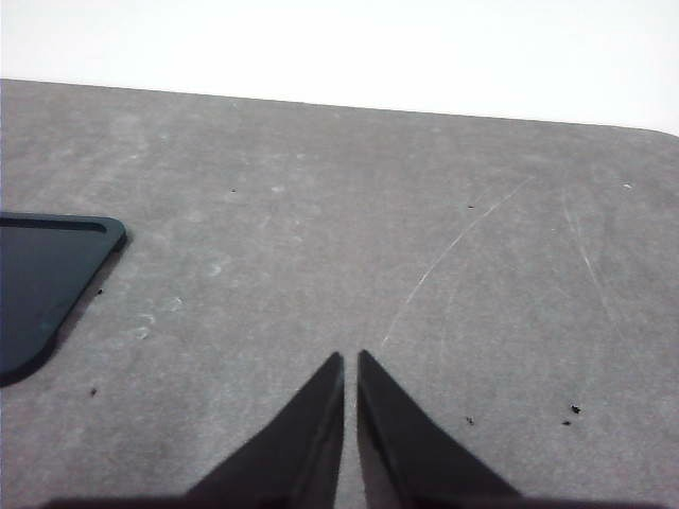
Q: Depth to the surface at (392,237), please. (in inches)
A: about 15.9 inches
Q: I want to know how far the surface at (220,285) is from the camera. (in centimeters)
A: about 33.1 centimeters
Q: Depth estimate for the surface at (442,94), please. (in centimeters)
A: about 68.9 centimeters
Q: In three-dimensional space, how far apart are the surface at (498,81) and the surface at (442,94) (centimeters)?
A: about 7.8 centimeters
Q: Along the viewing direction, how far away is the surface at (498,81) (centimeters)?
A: about 67.8 centimeters
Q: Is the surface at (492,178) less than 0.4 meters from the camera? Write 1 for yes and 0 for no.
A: 0
